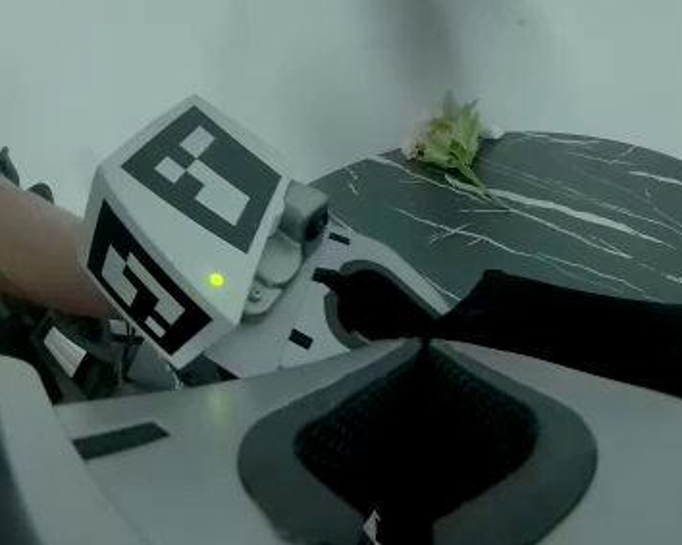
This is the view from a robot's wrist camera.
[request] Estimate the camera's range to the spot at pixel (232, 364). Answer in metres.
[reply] approx. 0.114 metres
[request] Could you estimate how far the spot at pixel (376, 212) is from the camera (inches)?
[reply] approx. 15.8 inches
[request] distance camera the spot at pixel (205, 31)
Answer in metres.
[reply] approx. 0.447 metres
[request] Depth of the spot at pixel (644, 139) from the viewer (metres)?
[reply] approx. 0.367 metres
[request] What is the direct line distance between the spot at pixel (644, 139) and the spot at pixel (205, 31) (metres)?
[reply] approx. 0.973 metres
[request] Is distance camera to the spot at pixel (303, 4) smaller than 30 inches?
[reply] yep
